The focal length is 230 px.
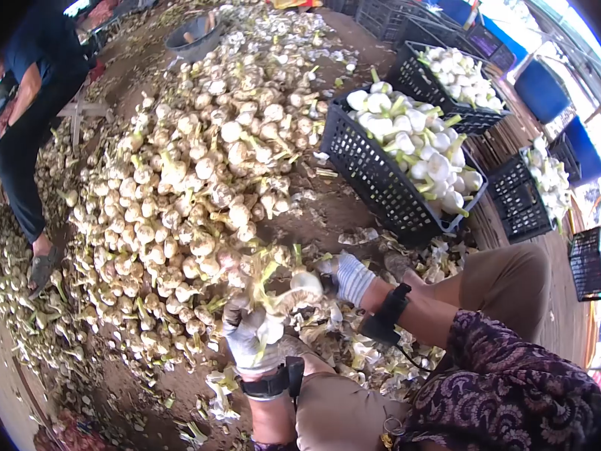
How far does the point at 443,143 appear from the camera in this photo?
47.0 cm

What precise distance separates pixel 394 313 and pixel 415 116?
0.45 metres

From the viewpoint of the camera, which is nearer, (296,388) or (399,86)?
(296,388)

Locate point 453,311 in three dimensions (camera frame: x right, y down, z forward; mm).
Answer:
(235, 129, 281)

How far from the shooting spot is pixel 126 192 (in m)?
0.50

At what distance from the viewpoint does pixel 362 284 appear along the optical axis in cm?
36.4

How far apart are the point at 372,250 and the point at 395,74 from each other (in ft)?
2.14

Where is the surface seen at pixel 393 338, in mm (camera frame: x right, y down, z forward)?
(152, 182, 324)

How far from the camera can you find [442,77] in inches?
20.10

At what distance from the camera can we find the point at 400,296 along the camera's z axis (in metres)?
0.33

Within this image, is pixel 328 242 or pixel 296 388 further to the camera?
pixel 328 242

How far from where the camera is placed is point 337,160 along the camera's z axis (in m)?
0.71

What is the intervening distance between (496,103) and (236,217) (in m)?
1.06

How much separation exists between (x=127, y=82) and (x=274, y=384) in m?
1.53

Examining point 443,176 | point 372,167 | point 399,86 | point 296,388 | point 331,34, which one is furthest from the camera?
point 331,34

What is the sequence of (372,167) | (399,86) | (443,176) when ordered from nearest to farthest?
(443,176)
(372,167)
(399,86)

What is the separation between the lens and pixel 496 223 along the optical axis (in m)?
0.66

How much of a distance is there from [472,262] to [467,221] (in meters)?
0.46

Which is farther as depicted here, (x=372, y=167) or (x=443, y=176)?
(x=372, y=167)

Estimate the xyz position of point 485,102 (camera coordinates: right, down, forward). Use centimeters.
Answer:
(65.1, -44.7, 53.3)

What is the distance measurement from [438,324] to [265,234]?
50.9 cm

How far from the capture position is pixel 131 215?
0.50 metres

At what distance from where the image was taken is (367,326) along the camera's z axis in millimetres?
332
